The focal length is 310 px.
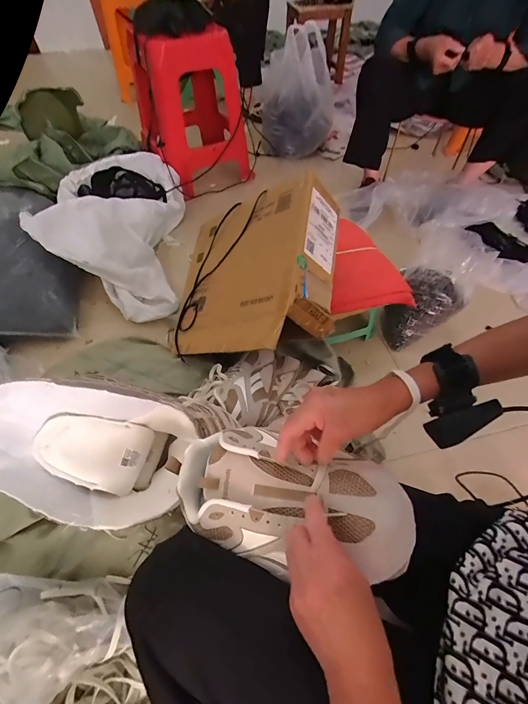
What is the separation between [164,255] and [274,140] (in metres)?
0.98

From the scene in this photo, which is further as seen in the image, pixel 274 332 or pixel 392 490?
pixel 274 332

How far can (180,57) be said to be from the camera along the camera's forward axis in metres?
1.06

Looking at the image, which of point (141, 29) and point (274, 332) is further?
point (141, 29)

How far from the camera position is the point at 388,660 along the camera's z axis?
0.22 m

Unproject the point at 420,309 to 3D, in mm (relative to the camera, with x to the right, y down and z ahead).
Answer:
(419, -114, 837)

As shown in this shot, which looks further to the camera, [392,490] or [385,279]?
[385,279]

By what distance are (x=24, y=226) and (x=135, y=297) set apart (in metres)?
0.36

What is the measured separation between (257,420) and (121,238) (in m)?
0.79

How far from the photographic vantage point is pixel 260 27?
1721 mm

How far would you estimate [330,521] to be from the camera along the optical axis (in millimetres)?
309

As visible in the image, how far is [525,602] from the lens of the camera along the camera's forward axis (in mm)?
276

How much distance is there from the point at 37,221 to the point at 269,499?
1041 millimetres

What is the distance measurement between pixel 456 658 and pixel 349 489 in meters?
0.15

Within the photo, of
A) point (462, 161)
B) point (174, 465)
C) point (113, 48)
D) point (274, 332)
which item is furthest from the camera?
point (113, 48)

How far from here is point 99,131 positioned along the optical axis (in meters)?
1.37

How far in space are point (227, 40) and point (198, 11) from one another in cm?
11.3

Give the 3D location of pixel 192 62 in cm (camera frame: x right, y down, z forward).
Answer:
(-24.6, -100.3, 108.1)

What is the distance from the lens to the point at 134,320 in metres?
0.96

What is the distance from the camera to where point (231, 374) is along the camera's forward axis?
2.162 feet

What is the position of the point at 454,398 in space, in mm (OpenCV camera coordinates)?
(190, 46, 312)

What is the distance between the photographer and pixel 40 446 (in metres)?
0.36

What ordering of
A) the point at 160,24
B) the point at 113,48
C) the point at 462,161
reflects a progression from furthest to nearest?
1. the point at 113,48
2. the point at 462,161
3. the point at 160,24
